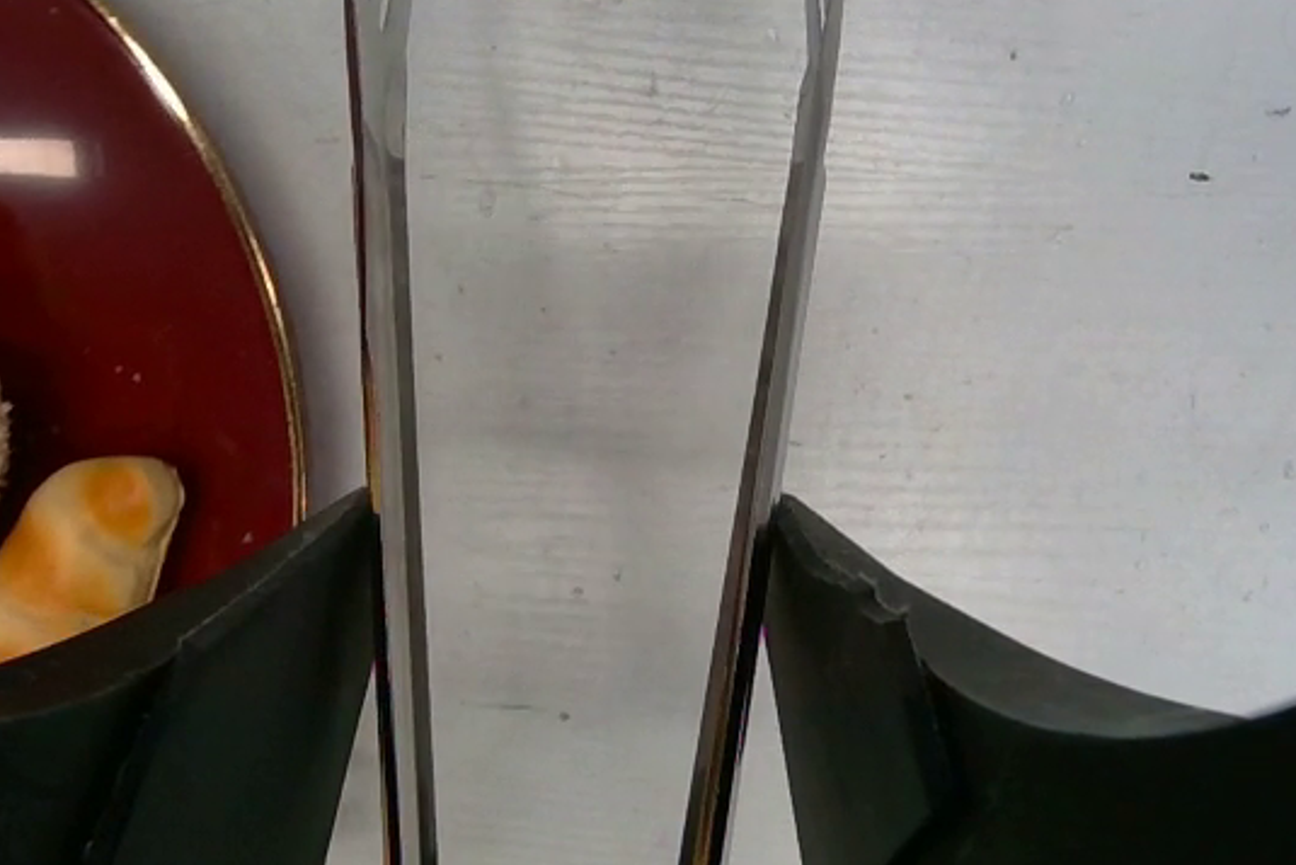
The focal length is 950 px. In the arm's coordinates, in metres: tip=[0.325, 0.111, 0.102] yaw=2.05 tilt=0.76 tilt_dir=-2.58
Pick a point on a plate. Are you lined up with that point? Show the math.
Plate: at (83, 248)
Spot straight below the gripper: (616, 431)
Offset right in the picture ≈ -0.131 m
Offset up in the picture ≈ 0.045 m
Picture right, in the arm's axes = (cos(yaw), sin(yaw)) = (cos(2.05), sin(2.05)) = (-0.461, 0.887)
Picture up, in the arm's axes = (-sin(yaw), cos(yaw)) = (-0.887, -0.461)
Move = offset right × picture right + offset up × picture up = -0.131 × (-0.461, 0.887) + 0.045 × (-0.887, -0.461) = (0.020, -0.137) m
Goal = tip + move = (0.325, 0.111) + (0.020, -0.137) = (0.345, -0.026) m
Distance to move = √(0.020² + (-0.137)²) = 0.138 m
Lined up (within 0.02 m)? 0.138 ≥ 0.02, so no
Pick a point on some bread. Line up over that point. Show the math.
Bread: at (83, 553)
Spot straight below the gripper: (616, 431)
Offset right in the picture ≈ -0.119 m
Offset up in the picture ≈ -0.026 m
Picture right, in the arm's axes = (cos(yaw), sin(yaw)) = (cos(2.05), sin(2.05)) = (-0.461, 0.887)
Picture up, in the arm's axes = (-sin(yaw), cos(yaw)) = (-0.887, -0.461)
Move = offset right × picture right + offset up × picture up = -0.119 × (-0.461, 0.887) + (-0.026) × (-0.887, -0.461) = (0.078, -0.094) m
Goal = tip + move = (0.325, 0.111) + (0.078, -0.094) = (0.403, 0.017) m
Distance to move = √(0.078² + (-0.094)²) = 0.122 m
Lined up to begin with (within 0.02 m)? 0.122 ≥ 0.02, so no
